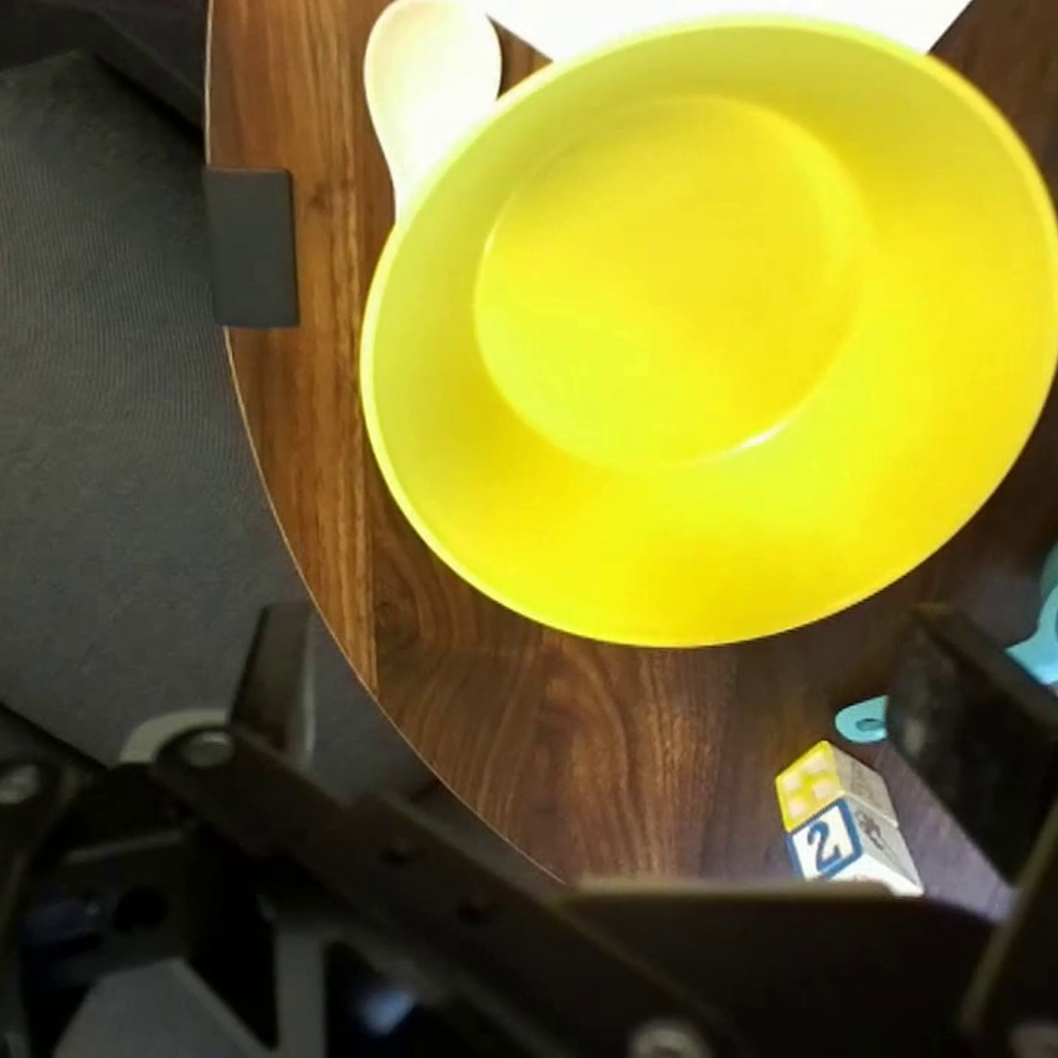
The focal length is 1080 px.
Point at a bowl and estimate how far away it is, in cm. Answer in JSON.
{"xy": [713, 318], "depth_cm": 33.5}
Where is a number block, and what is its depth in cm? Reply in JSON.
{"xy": [842, 847], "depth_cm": 39.4}
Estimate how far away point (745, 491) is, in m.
0.347
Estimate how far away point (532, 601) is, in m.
0.320
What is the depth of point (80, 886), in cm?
10.5
